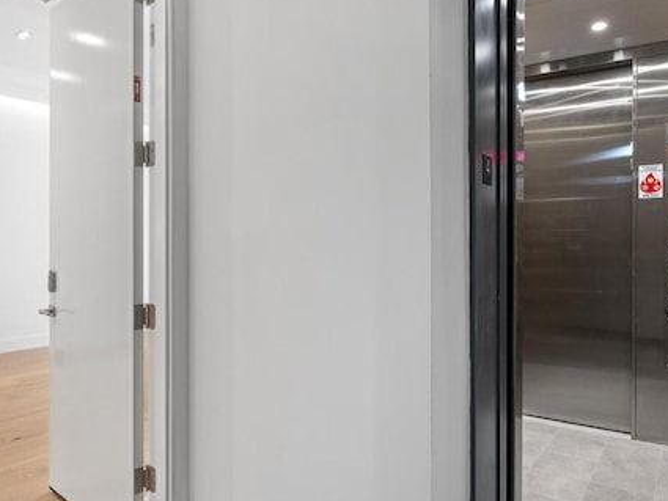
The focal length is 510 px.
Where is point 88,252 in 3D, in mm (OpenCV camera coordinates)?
(-1111, 7, 2335)

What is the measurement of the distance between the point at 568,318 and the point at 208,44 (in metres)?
3.10

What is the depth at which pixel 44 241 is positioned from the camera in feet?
20.5

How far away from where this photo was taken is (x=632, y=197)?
3.42m

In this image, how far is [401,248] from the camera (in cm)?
154

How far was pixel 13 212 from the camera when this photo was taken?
6001 millimetres

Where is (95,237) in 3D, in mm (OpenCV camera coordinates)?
(-1066, -56, 2299)

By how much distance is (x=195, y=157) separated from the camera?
2.08m

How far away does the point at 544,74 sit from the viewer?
3773mm

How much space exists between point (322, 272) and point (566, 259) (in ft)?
8.77

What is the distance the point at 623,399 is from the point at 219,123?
3.27 metres

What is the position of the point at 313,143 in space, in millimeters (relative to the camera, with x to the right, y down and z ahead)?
(-68, -360, 1729)

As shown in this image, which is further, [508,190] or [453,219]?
[508,190]

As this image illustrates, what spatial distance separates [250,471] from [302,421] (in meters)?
0.34

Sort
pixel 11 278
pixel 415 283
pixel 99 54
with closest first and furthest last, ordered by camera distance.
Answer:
pixel 415 283 < pixel 99 54 < pixel 11 278

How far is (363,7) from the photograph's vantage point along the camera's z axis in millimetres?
1613

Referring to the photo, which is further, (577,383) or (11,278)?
(11,278)

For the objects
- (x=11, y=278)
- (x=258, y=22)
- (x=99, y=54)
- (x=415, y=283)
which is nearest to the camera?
(x=415, y=283)

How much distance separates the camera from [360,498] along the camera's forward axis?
1.62 m

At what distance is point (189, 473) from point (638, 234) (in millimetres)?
3089

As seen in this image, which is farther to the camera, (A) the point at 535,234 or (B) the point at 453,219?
(A) the point at 535,234

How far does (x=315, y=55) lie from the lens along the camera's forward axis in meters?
1.72

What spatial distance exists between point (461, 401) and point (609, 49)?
2927 millimetres
